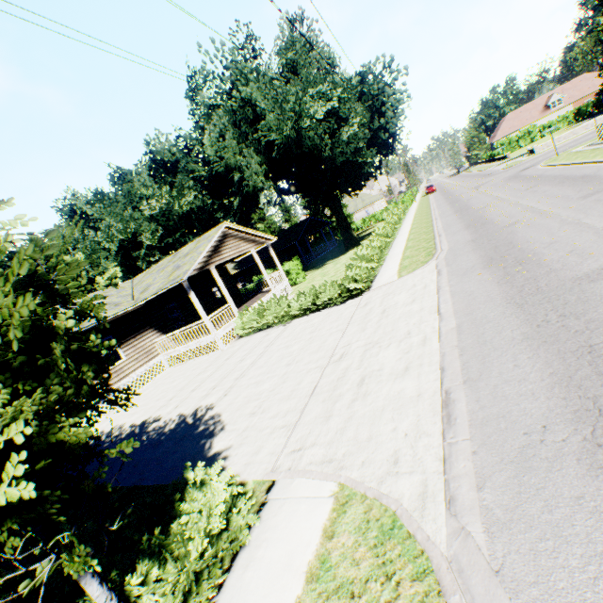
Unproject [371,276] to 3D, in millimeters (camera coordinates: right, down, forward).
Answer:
(3649, -1298, 15672)

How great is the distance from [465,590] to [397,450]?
6.34ft

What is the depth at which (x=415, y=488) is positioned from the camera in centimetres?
406

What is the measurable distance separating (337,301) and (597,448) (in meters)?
11.6

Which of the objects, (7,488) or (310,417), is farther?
(310,417)

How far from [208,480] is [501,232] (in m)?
14.5

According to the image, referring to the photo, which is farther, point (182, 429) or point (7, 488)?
point (182, 429)

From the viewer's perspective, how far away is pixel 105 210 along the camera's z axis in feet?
143

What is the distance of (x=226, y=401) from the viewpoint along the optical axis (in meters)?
9.96

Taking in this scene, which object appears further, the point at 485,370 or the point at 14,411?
the point at 485,370

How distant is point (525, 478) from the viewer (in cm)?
355

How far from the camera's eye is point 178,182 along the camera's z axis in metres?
45.4

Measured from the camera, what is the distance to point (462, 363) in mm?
6059

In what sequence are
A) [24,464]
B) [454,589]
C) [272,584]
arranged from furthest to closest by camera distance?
[272,584], [454,589], [24,464]

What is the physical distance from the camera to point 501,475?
3701 millimetres

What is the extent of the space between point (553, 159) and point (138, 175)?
48790mm

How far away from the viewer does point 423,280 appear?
12.0 metres

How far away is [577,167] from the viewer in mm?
18578

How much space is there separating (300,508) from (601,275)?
7.89m

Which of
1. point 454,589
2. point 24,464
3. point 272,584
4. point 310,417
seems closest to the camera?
point 24,464

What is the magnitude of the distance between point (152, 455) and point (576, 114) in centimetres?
8211

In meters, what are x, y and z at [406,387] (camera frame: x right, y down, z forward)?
(2.14, 1.75, 6.13)

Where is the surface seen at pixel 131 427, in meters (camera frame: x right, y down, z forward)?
(-6.83, 5.05, 12.11)
